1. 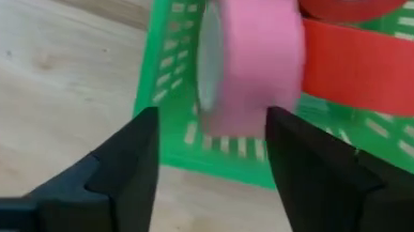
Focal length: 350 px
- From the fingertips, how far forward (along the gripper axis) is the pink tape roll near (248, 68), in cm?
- 0.9 cm
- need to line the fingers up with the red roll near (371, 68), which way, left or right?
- right
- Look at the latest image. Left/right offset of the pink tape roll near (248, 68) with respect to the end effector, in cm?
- 0.9 cm to the right
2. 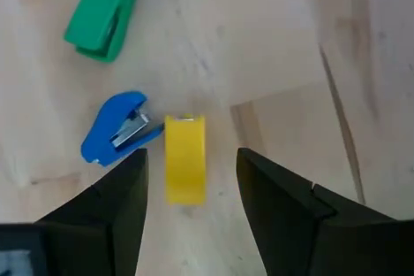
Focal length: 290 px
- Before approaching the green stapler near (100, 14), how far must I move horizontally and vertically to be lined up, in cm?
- 4.0 cm to the left; 5.3 cm up
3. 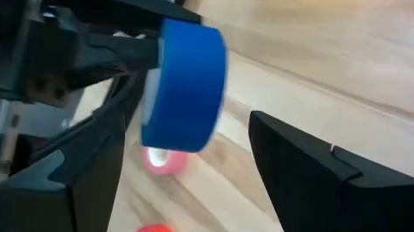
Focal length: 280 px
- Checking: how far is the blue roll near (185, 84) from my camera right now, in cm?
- 10.1 cm
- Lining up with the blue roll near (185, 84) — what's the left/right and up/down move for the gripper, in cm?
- 0.4 cm to the left; 1.8 cm up
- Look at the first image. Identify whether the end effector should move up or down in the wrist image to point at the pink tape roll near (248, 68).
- up
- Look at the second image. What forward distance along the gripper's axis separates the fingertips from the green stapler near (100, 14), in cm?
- 3.3 cm
